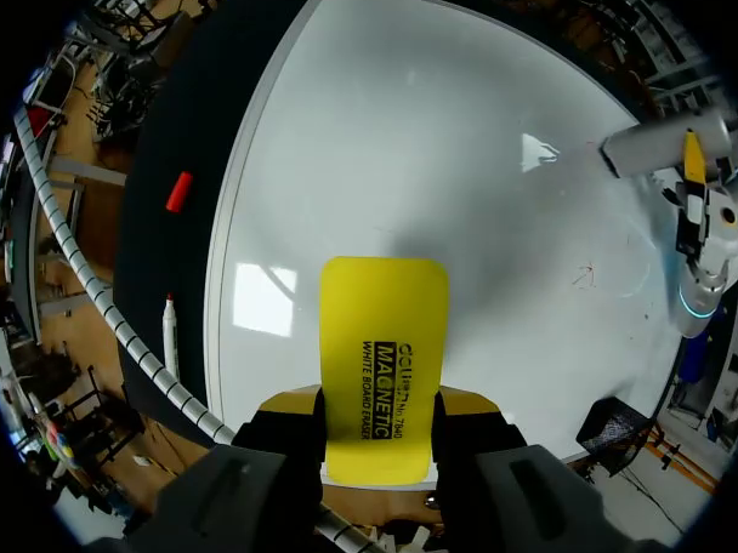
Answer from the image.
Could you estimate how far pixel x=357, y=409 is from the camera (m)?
0.090 meters
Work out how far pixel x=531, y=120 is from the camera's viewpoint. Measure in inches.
7.2 inches
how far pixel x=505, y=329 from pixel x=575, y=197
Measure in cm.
16.0 centimeters
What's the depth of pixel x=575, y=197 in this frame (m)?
0.191 meters
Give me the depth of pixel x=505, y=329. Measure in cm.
20.1 centimeters
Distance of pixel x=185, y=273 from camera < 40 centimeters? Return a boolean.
true
